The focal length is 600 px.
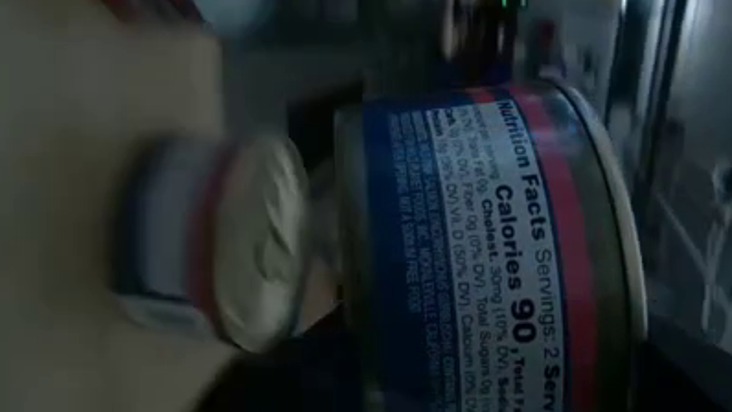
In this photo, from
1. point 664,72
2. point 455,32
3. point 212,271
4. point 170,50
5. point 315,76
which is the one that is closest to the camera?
point 212,271

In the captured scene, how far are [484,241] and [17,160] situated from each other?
14.5 cm

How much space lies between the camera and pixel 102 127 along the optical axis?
0.209 metres

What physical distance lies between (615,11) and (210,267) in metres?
4.305

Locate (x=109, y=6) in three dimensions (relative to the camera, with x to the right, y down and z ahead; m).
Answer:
(-0.084, -0.066, 0.208)

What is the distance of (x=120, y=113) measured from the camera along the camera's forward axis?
0.712 feet

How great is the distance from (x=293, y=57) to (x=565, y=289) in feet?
9.094

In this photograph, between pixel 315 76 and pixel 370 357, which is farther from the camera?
pixel 315 76

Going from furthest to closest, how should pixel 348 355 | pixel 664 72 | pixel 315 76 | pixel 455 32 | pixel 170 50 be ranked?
pixel 664 72
pixel 315 76
pixel 455 32
pixel 170 50
pixel 348 355

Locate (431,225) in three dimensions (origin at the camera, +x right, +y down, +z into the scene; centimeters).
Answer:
(1.0, 0.3, 9.2)

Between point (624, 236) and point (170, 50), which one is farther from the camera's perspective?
point (170, 50)

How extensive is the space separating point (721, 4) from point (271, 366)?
4.621 m

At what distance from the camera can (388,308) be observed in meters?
0.089

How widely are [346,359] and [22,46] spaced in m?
0.146

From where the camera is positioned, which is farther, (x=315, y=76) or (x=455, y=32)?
(x=315, y=76)

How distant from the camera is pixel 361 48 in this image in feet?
10.080

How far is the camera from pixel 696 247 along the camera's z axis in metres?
4.264

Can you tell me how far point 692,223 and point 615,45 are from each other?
1476 mm

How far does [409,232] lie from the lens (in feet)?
0.301

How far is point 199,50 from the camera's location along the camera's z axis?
26.4cm

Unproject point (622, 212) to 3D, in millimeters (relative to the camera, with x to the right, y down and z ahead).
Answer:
(41, 1, 90)

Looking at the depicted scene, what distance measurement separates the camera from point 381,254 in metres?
0.091

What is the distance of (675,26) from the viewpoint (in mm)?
3876
